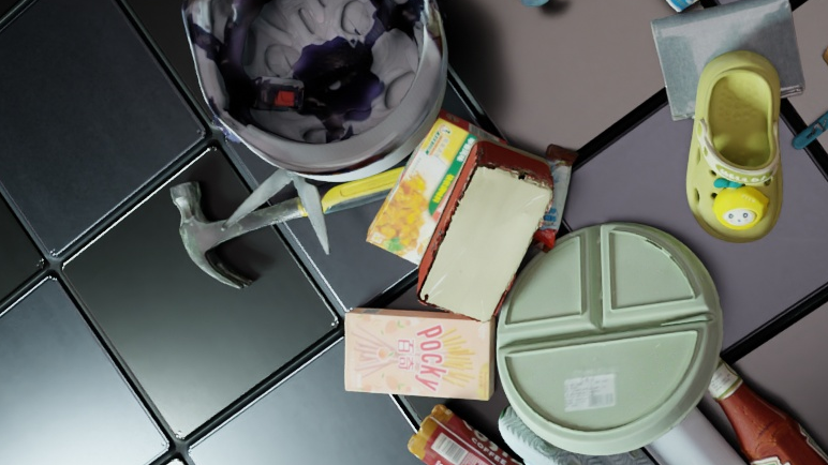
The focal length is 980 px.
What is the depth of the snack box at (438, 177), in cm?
98.0
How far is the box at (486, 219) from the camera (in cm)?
94.7
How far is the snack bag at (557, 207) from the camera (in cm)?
98.3
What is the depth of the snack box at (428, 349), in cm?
102.5
